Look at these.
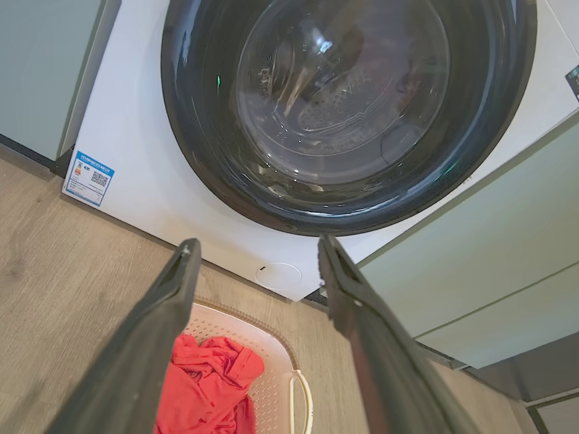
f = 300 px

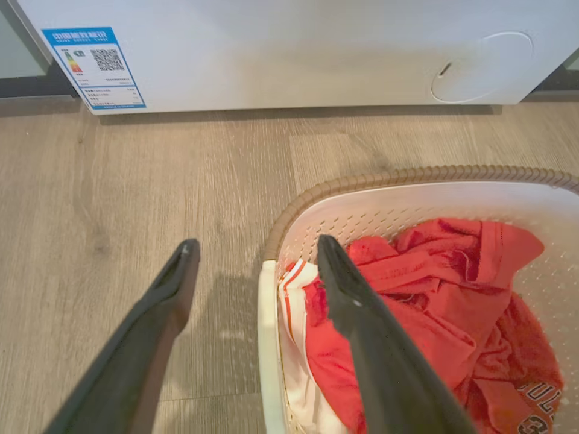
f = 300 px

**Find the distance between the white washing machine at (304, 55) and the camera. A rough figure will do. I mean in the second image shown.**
About 12 inches.

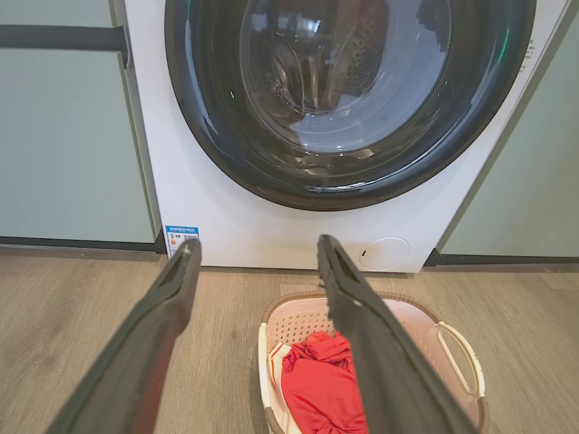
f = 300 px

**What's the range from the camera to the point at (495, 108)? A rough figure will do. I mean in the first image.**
About 16 inches.

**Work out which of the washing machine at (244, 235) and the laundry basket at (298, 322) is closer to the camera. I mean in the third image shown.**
The laundry basket.

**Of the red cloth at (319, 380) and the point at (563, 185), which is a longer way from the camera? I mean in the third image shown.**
The point at (563, 185).

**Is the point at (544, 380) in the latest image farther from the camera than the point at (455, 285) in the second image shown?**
Yes.

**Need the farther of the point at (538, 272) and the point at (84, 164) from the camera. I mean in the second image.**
The point at (84, 164).

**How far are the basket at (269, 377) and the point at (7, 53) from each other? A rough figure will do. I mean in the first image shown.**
About 26 inches.

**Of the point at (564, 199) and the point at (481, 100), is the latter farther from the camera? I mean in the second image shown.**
Yes.

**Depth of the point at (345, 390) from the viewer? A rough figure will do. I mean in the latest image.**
About 18 inches.

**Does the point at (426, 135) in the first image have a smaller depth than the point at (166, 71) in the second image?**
No.

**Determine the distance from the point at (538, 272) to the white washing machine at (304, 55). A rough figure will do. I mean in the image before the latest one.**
About 13 inches.

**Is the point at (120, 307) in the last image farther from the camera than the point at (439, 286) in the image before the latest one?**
Yes.

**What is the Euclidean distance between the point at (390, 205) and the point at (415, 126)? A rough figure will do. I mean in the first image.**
About 5 inches.

